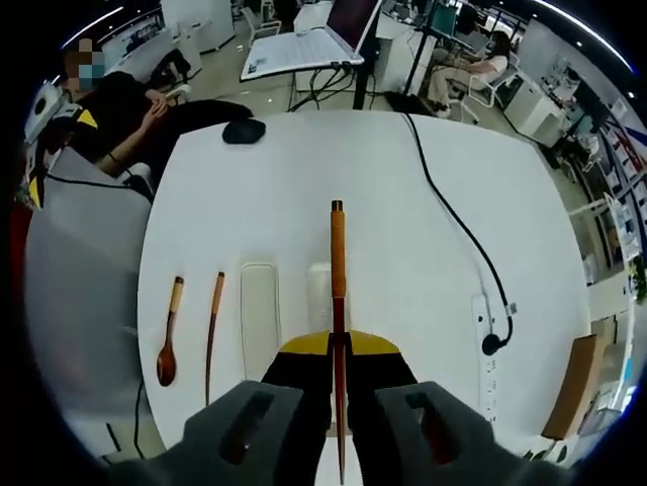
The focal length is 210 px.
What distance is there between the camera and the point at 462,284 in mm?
295

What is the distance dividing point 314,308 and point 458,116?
2.35m

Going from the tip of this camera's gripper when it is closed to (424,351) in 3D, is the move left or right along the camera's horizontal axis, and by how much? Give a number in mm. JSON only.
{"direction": "right", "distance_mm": 117}

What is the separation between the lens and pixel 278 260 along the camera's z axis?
0.967ft

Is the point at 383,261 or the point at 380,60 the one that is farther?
the point at 380,60

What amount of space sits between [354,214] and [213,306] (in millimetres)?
253

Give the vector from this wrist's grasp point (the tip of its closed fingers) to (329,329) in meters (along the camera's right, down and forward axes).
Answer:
(-0.018, 0.063, 0.129)

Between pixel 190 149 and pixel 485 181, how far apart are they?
0.68m

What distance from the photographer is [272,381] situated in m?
0.07

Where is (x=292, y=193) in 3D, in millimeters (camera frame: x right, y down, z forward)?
(-67, -71, 340)

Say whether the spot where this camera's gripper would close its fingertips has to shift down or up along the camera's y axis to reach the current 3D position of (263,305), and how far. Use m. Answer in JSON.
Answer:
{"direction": "down", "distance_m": 0.036}

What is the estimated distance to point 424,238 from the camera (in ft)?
1.06

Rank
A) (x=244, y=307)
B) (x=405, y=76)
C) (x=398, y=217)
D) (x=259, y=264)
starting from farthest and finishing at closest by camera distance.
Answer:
(x=405, y=76)
(x=398, y=217)
(x=259, y=264)
(x=244, y=307)

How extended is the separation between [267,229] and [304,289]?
107 millimetres

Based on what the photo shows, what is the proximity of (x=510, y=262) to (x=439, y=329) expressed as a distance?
0.21 metres

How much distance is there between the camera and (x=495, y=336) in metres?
0.25

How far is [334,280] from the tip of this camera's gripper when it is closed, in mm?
32

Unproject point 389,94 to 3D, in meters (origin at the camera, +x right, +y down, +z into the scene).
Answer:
(0.535, -1.371, 1.678)

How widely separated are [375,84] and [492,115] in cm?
183.2

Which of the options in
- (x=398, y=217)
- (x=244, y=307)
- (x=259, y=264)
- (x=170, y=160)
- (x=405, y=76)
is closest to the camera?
(x=244, y=307)

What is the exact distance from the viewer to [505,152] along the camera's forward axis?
45.2 cm

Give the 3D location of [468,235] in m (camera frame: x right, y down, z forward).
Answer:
(0.220, -0.003, 0.301)

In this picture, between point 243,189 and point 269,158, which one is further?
point 269,158

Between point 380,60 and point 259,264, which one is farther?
point 380,60

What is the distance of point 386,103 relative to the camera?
5.470 ft

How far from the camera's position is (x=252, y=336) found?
251mm

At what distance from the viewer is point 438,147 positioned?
16.24 inches
